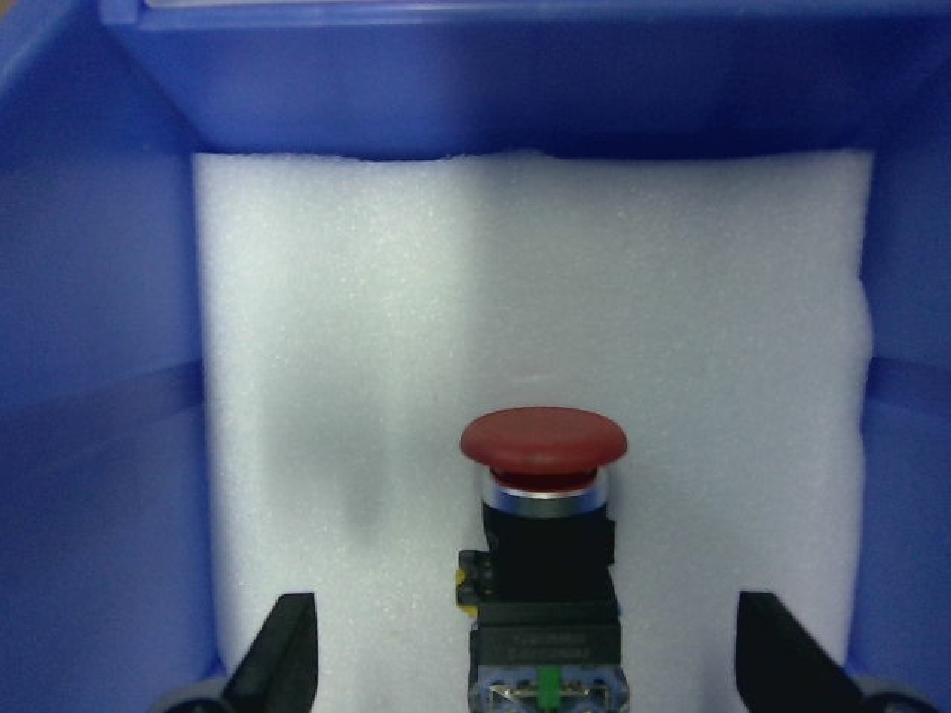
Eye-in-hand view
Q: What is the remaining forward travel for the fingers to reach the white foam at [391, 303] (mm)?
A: 25 mm
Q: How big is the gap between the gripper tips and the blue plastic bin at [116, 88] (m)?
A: 0.14 m
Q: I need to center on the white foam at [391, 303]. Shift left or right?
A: left
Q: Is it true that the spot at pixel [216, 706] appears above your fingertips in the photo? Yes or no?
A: no
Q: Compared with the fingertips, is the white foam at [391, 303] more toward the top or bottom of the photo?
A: top
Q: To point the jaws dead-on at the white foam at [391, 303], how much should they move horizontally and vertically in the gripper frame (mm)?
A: left: 35 mm, up: 69 mm
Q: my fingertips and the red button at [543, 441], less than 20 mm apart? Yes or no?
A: no
